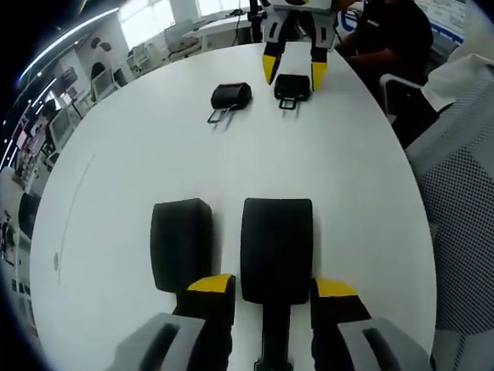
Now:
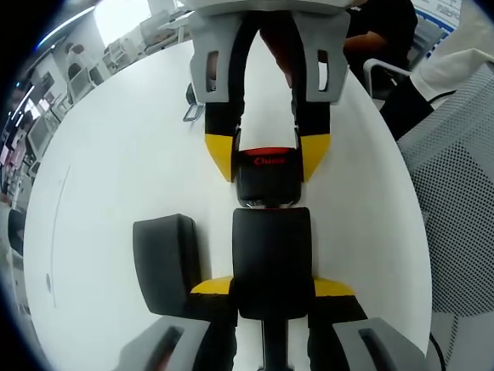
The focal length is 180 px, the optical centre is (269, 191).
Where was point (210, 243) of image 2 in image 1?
[223, 230]
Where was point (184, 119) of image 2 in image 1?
[208, 121]
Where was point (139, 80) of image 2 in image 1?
[164, 84]
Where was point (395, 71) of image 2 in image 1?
[409, 85]
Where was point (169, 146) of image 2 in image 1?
[192, 144]
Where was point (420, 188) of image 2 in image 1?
[426, 193]
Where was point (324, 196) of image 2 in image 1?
[332, 194]
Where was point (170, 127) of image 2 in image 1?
[194, 127]
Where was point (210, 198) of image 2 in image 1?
[227, 190]
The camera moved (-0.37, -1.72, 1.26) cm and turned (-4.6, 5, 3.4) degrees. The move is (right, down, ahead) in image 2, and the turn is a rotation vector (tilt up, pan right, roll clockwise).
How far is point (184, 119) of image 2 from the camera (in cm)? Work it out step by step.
In image 1: (208, 121)
Lens distortion: too large to triangulate
Depth ≈ 18.6 cm
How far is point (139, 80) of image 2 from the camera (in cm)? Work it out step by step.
In image 1: (164, 84)
Lens distortion: too large to triangulate
Depth ≈ 26.3 cm
